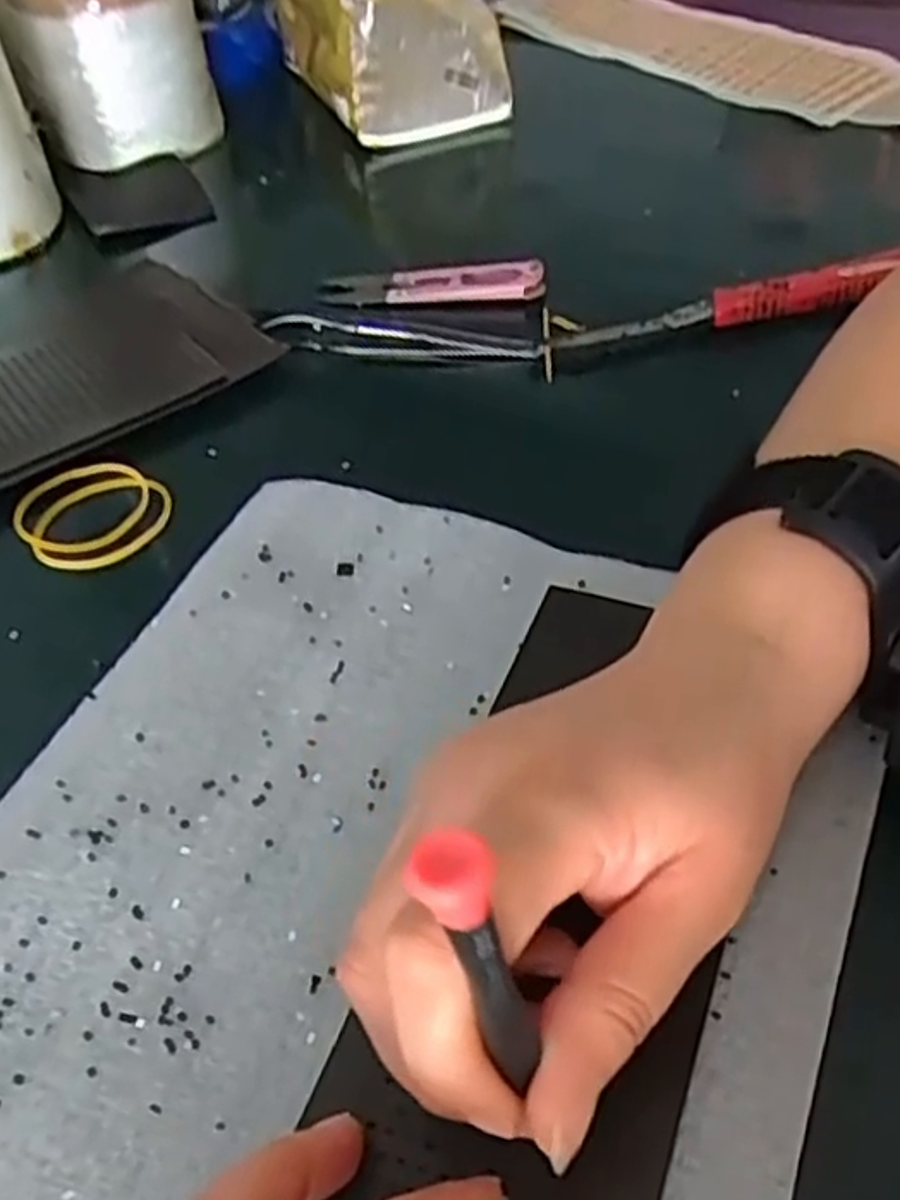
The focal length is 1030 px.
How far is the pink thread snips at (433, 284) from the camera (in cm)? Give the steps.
Endpoints: (321, 295), (546, 281)
Physical span ≈ 10.1 cm
Apparent span = √((546 - 321)² + (295 - 281)²) = 225 px
Distance = focal length × physical span / apparent span = 1030 × 10.1 / 225 = 46.2 cm
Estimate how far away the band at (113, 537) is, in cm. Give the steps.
Endpoints: (12, 515), (172, 515)
Physical span ≈ 6.0 cm
Apparent span = 172 - 12 = 160 px
Distance = focal length × physical span / apparent span = 1030 × 6.0 / 160 = 38.6 cm
